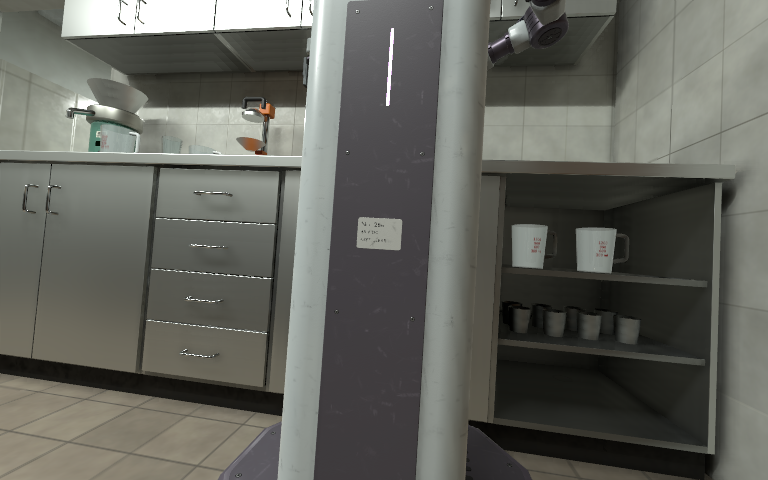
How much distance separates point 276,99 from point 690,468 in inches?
87.79

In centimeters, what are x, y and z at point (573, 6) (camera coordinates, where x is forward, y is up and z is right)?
(122.7, 90.9, 73.8)

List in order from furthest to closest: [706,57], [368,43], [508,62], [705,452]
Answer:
[508,62]
[706,57]
[705,452]
[368,43]

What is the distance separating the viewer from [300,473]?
326 mm

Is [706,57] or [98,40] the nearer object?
[706,57]

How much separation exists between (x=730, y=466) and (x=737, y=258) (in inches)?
21.97

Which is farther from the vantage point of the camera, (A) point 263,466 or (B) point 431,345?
(A) point 263,466

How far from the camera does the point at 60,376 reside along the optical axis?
3.980 ft

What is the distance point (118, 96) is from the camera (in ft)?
5.249

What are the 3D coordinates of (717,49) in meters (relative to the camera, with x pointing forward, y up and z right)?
(0.962, 0.581, 1.018)

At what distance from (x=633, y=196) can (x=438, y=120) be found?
1.171m

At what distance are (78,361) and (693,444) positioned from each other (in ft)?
6.533

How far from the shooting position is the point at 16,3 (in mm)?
2140

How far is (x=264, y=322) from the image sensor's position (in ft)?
3.450

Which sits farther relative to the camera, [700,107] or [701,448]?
[700,107]

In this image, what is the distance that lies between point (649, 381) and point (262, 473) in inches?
50.60

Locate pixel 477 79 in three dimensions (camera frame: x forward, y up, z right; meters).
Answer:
(0.328, 0.167, 0.097)

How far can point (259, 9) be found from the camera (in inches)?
56.20

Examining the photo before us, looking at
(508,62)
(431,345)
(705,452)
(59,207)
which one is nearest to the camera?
(431,345)

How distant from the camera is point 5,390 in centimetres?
112.8

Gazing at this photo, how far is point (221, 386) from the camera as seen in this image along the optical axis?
1113 millimetres

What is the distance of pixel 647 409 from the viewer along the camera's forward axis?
1069 millimetres

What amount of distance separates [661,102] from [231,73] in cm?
207.1
